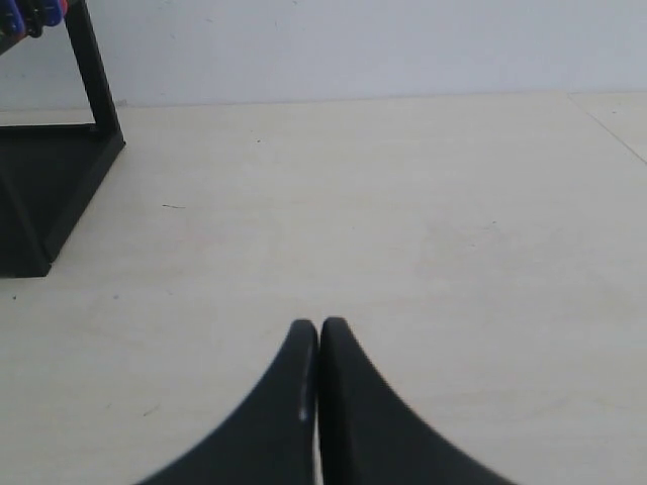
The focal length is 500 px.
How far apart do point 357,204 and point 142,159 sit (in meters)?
0.251

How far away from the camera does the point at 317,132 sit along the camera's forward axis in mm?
605

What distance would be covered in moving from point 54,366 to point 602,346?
36.1 centimetres

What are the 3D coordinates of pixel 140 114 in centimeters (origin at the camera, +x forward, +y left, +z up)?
(65.2, 23.7, 13.9)

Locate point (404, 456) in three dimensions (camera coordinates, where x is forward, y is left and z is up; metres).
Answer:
(0.065, -0.011, -0.031)

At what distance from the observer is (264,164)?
54.2 centimetres

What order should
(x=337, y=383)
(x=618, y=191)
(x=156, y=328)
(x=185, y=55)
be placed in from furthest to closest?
(x=185, y=55)
(x=618, y=191)
(x=156, y=328)
(x=337, y=383)

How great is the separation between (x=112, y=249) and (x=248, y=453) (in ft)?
1.302

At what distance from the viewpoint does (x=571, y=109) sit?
0.652 m

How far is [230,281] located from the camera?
1.284 ft

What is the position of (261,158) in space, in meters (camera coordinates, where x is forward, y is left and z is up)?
(0.555, 0.068, 0.070)

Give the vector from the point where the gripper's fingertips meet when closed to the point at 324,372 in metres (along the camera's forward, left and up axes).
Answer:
(-0.026, -0.001, 0.003)

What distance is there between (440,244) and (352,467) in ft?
1.239

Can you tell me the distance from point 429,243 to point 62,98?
1.719ft

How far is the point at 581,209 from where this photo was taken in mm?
465

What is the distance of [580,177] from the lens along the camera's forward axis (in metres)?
0.512

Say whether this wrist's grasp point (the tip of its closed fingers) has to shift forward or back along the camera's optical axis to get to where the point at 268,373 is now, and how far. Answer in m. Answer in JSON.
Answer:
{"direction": "back", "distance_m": 0.031}

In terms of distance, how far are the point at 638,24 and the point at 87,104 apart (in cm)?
72.1

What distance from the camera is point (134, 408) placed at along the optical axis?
30.1cm

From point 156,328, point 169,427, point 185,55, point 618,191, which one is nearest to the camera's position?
point 169,427

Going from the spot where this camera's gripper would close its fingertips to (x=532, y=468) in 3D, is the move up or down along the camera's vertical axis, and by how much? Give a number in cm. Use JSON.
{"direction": "down", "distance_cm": 10.1}

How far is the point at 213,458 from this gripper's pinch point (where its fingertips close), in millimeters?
58

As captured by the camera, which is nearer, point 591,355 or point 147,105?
point 591,355

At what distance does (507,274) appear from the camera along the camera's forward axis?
0.394 meters

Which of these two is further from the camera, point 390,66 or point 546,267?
point 390,66

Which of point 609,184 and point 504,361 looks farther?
point 609,184

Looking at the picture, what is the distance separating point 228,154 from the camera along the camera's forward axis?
0.562 m
